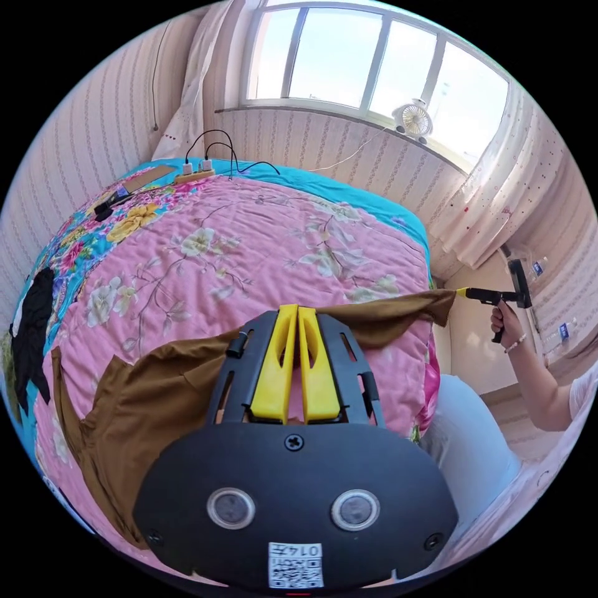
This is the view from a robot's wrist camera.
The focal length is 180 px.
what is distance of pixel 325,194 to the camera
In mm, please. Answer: 524mm
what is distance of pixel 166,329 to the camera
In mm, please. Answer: 230mm
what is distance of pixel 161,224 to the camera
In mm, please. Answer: 357mm
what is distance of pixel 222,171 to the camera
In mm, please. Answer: 560mm
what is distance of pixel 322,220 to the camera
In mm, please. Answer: 425mm
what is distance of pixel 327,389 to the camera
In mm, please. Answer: 68mm
